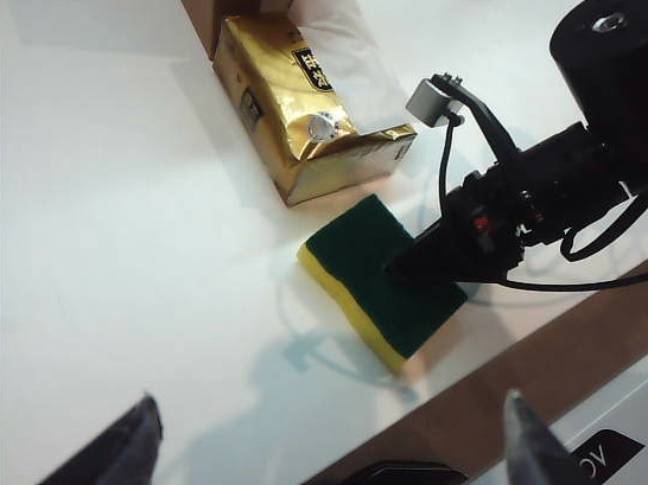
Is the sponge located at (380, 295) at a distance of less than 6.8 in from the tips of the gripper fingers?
No.
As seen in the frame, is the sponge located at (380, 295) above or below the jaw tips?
Above.
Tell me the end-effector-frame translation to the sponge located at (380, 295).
0.2 in to the right / 5.8 in down / 8.5 in forward.
